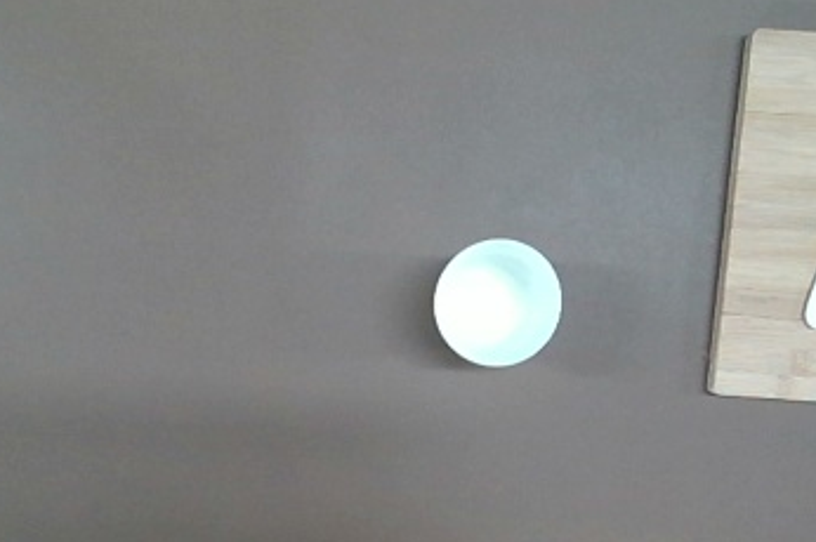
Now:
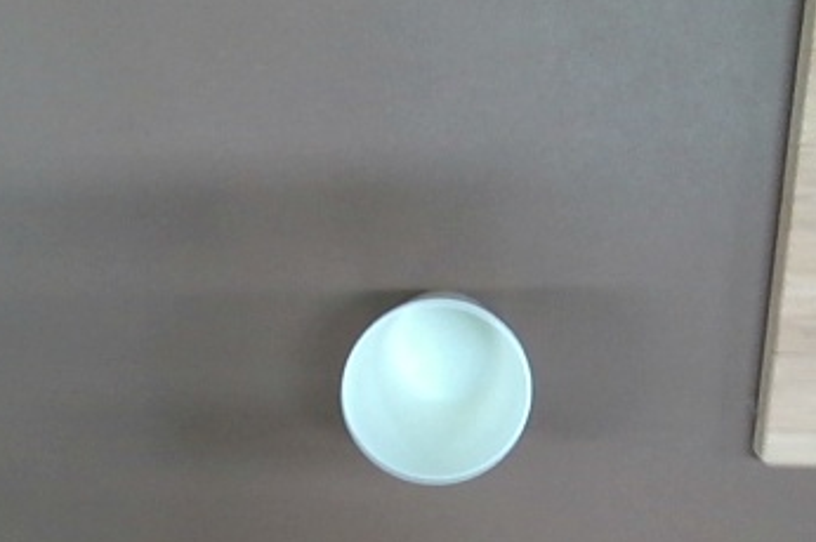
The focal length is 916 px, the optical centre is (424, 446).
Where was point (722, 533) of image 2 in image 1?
[685, 450]
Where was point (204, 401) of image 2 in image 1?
[317, 330]
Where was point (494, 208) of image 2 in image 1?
[533, 204]
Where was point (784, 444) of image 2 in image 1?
[728, 379]
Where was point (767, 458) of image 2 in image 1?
[717, 390]
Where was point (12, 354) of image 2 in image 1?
[182, 288]
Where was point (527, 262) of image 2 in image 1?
[553, 243]
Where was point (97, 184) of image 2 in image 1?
[262, 171]
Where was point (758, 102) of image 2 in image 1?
[710, 146]
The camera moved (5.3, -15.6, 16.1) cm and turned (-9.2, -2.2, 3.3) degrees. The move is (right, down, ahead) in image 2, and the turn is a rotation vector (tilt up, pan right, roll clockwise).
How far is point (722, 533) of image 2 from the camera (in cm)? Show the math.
Match in image 1: (685, 450)
Lens distortion: small
Without the rotation = (685, 450) rotated by (9.2, 2.2, -3.3) degrees = (723, 284)
Shift in y = 284 - 533 = -249 px
Pixels from centre = 284 - 446 = -162 px
Depth = (focal length × move down - pixels from centre × move ahead) / shift = (916 × (-15.6) - (-162) × 16.1) / (-249) = (-14289.6 - (-2608.2)) / (-249) = -11681.4 / (-249) = 46.9 cm
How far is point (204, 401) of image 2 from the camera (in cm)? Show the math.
Match in image 1: (317, 330)
Lens distortion: small
Without the rotation = (317, 330) rotated by (9.2, 2.2, -3.3) degrees = (339, 183)
Shift in y = 183 - 401 = -218 px
Pixels from centre = 183 - 446 = -263 px
Depth = (focal length × move down - pixels from centre × move ahead) / shift = (916 × (-15.6) - (-263) × 16.1) / (-218) = (-14289.6 - (-4234.3)) / (-218) = -10055.3 / (-218) = 46.1 cm
